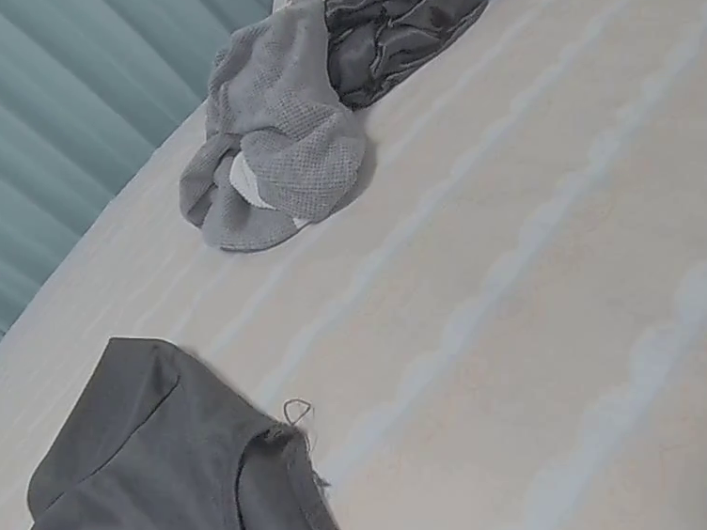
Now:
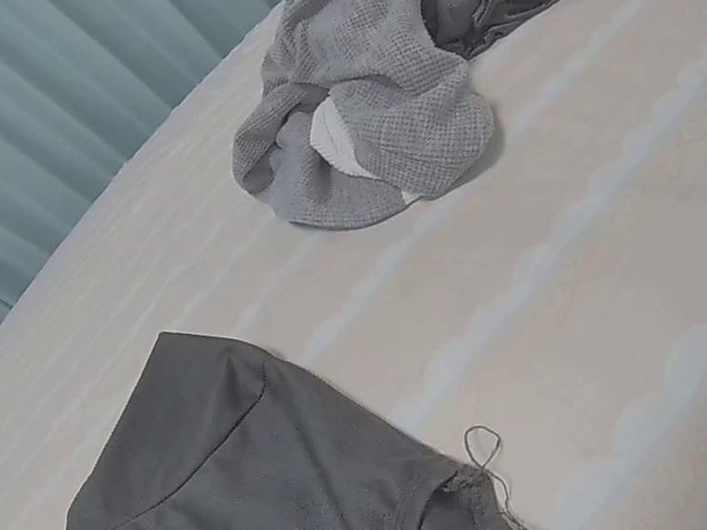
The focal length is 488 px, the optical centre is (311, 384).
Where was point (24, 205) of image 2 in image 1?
[18, 238]
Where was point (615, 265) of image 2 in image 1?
[423, 261]
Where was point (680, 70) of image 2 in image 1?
[514, 98]
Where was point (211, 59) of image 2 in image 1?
[191, 102]
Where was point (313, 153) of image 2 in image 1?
[233, 190]
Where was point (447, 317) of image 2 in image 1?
[306, 312]
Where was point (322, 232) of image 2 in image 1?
[238, 254]
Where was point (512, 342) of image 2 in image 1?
[343, 325]
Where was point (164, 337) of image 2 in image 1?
[113, 342]
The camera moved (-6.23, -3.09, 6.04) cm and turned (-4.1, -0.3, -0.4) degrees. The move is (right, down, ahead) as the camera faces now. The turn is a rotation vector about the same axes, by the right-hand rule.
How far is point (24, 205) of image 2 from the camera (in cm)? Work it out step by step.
Match in image 1: (18, 238)
Lens distortion: too large to triangulate
Estimated depth ≈ 125.1 cm
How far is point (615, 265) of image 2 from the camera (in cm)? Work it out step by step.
Match in image 1: (423, 261)
Lens distortion: too large to triangulate
Estimated depth ≈ 17.0 cm
